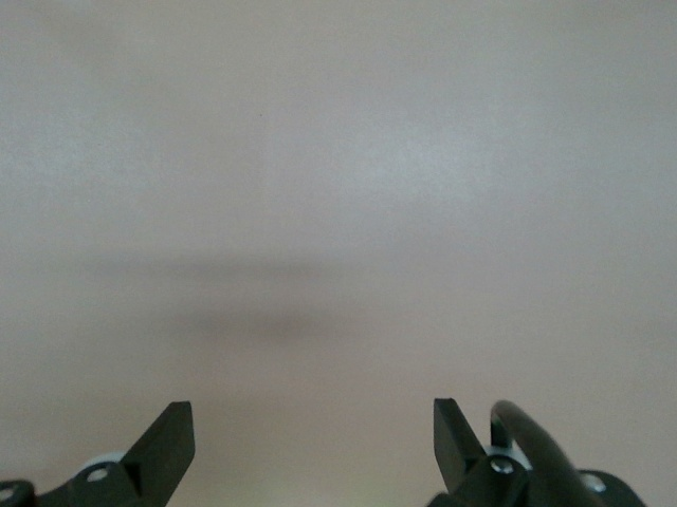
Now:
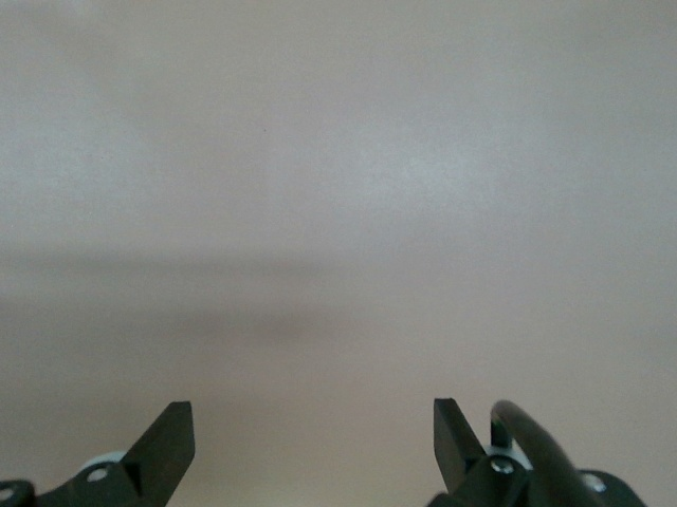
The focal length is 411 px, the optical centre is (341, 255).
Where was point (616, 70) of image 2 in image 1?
[612, 49]
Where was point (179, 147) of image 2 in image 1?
[176, 133]
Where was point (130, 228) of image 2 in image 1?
[129, 215]
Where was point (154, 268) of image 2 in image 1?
[153, 254]
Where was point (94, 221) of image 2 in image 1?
[93, 208]
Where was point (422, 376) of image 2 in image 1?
[421, 359]
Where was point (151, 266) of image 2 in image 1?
[150, 252]
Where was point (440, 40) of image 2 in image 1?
[435, 22]
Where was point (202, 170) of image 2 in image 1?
[199, 156]
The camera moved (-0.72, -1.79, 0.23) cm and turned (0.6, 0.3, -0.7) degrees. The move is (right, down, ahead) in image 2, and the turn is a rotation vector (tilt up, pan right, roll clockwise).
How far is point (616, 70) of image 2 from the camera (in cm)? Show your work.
Same point in image 1: (612, 49)
Lens distortion: small
Corrected for the turn = (612, 49) rotated by (-0.6, -0.3, 0.7) degrees = (610, 58)
Shift in y = 58 − 70 = -12 px
Pixels from centre = 58 − 255 = -197 px
Depth = (focal length × move down − pixels from centre × move ahead) ÷ shift = (411 × (-1.79) − (-197) × 0.23) ÷ (-12) = (-735.69 − (-45.31)) ÷ (-12) = -690.38 ÷ (-12) = 57.5 cm
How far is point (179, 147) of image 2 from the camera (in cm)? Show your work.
Same point in image 1: (176, 133)
Lens distortion: small
Corrected for the turn = (176, 133) rotated by (-0.6, -0.3, 0.7) degrees = (175, 135)
Shift in y = 135 − 147 = -12 px
Pixels from centre = 135 − 255 = -120 px
Depth = (focal length × move down − pixels from centre × move ahead) ÷ shift = (411 × (-1.79) − (-120) × 0.23) ÷ (-12) = (-735.69 − (-27.6)) ÷ (-12) = -708.09 ÷ (-12) = 59.0 cm
